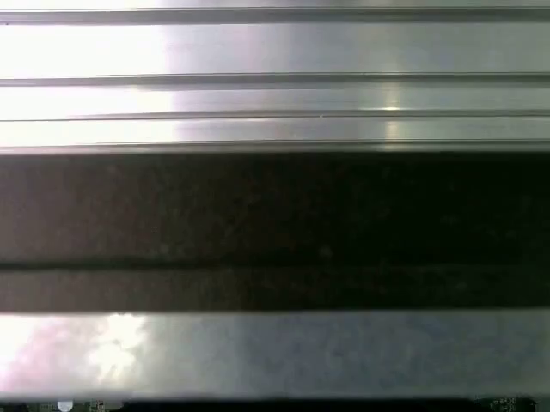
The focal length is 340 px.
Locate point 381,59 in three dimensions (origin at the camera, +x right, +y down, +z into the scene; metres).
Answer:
(0.064, -0.089, 0.200)

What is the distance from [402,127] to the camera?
202 millimetres

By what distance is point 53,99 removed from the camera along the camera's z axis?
0.201 m

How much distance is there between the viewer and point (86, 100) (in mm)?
201

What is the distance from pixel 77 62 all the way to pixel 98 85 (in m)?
0.018

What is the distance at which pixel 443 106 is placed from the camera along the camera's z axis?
20.2cm

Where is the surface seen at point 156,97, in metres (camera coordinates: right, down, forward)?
(-0.069, -0.067, 0.201)

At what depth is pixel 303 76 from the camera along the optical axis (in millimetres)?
201

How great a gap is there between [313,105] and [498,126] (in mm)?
112

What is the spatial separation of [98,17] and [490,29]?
23.2cm

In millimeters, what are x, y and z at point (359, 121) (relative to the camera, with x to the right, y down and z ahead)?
(51, -52, 202)

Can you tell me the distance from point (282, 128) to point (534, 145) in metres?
0.151

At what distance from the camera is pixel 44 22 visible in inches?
7.78

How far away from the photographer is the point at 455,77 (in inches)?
7.96

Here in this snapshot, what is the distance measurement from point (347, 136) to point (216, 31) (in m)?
0.099

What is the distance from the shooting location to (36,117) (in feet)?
0.657

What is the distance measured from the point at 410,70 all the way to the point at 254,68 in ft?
0.302

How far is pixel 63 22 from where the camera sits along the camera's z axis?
7.78 inches
